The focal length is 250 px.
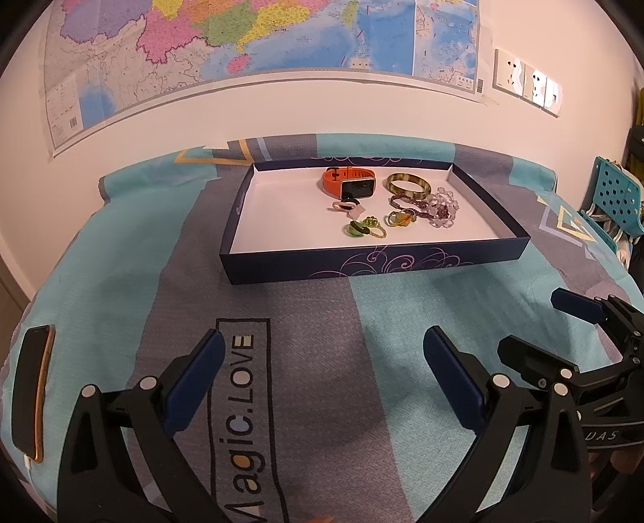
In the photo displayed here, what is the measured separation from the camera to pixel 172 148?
34.6 centimetres

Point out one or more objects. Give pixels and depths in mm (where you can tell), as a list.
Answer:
- brown bangle (409, 186)
- phone (32, 392)
- orange smartwatch (350, 181): 267 mm
- shallow dark blue box lid (374, 264): 190 mm
- teal chair (616, 201)
- map (242, 48)

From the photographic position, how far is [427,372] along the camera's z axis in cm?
13.7

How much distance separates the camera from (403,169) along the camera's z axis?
0.327m

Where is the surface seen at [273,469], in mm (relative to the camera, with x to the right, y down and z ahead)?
(-26, 110, 93)

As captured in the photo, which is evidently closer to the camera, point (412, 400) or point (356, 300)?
point (412, 400)

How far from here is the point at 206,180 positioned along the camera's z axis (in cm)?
36.5

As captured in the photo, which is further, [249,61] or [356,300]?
[249,61]

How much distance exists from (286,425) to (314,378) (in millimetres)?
35

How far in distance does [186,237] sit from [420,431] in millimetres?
267

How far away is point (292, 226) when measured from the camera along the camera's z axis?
9.61 inches

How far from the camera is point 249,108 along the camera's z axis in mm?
327

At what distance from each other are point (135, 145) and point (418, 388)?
0.538 metres

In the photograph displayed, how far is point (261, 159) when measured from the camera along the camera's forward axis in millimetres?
366

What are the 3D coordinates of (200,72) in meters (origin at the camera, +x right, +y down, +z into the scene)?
(-0.194, -0.296, 0.269)

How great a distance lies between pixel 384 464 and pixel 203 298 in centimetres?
17.2

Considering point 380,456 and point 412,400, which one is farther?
point 412,400

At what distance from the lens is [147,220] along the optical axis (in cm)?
26.8
